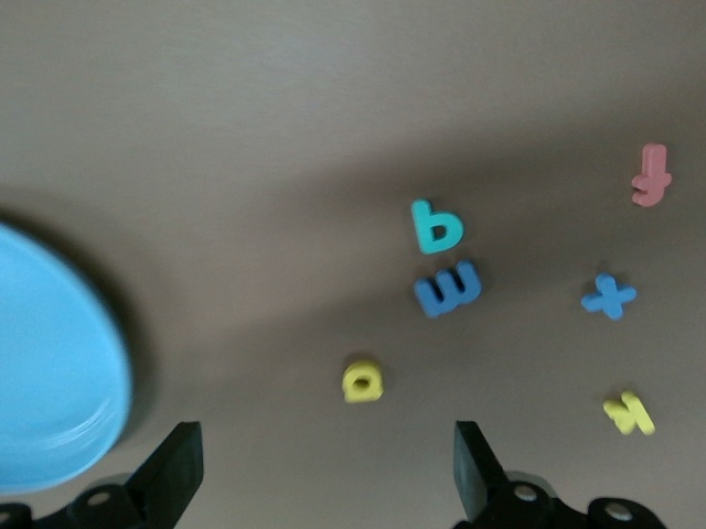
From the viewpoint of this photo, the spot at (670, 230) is 25 centimetres away.
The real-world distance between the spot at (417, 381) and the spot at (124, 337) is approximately 19 centimetres.
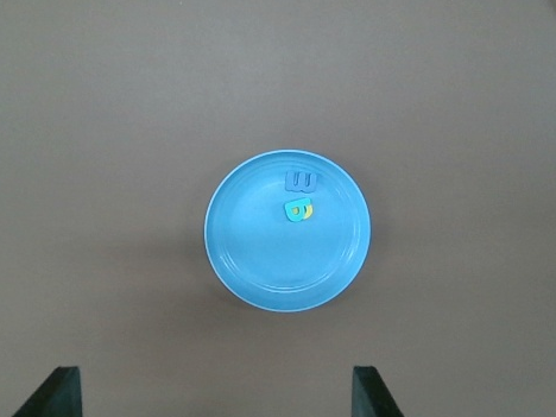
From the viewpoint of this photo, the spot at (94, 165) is 55 centimetres away.
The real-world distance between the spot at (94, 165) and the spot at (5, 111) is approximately 12 centimetres.
